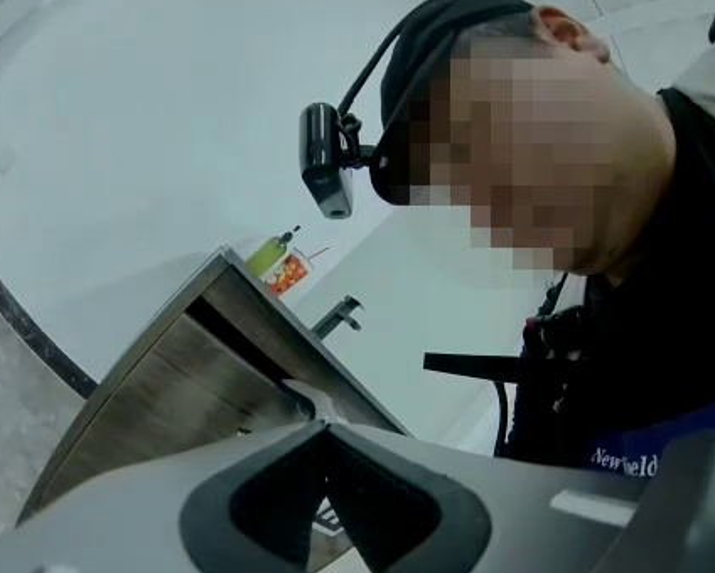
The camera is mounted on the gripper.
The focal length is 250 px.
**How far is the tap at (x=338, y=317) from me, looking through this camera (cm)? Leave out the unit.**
77.1

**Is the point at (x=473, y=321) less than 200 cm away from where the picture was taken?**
yes

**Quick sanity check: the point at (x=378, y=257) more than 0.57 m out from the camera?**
yes

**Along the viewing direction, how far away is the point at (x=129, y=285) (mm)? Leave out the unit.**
565

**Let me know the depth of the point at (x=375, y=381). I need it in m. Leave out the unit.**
1.228

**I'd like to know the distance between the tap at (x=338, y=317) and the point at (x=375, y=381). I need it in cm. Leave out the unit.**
61.3

